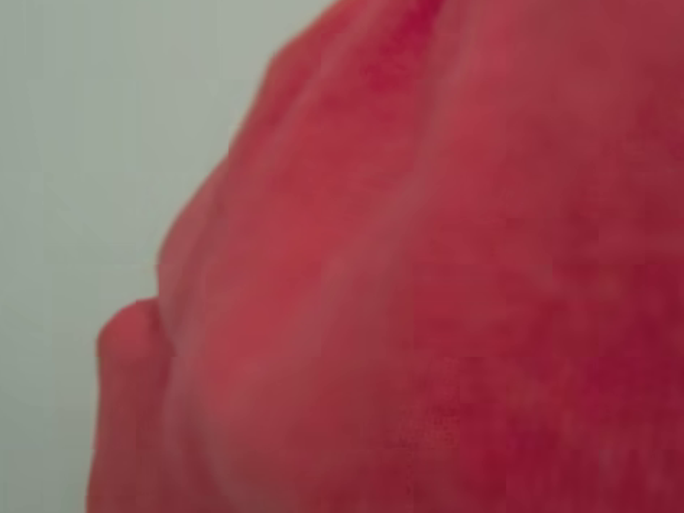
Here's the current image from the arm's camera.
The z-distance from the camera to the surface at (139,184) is 17.4 in.
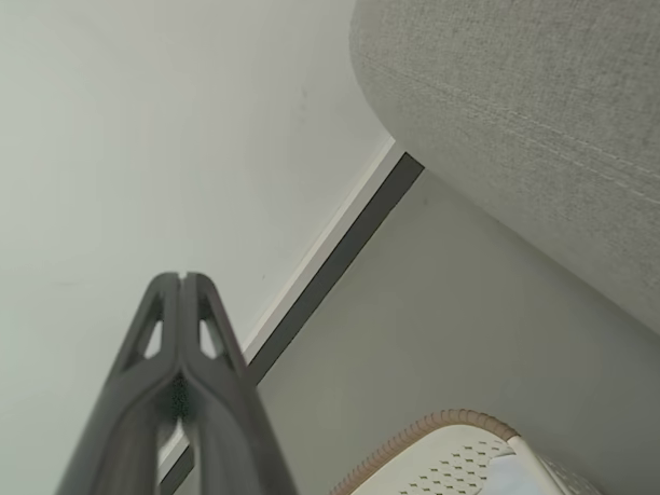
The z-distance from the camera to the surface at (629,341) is 20.6 in.
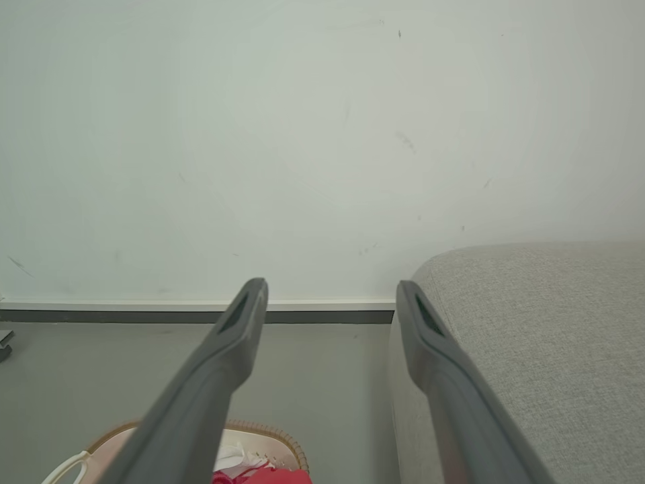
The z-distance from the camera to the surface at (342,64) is 21.8 in.
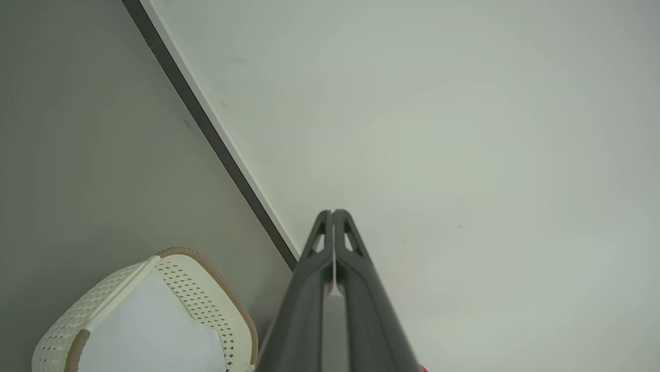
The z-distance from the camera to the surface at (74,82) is 17.3 in.
